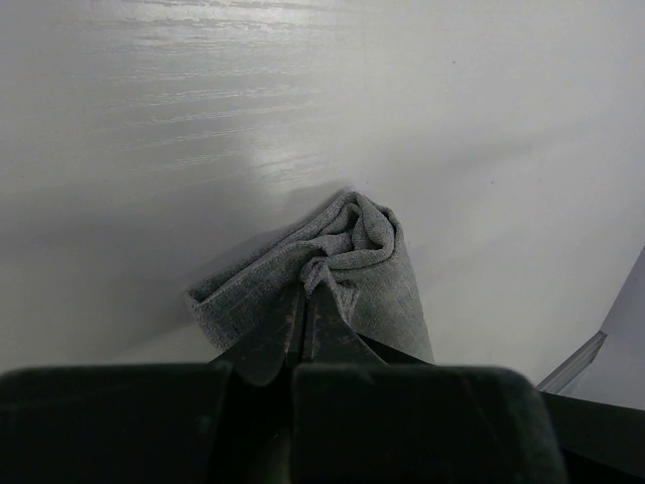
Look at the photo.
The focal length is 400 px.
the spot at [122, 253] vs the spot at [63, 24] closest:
the spot at [63, 24]
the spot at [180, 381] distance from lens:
3 cm
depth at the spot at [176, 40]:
10 cm
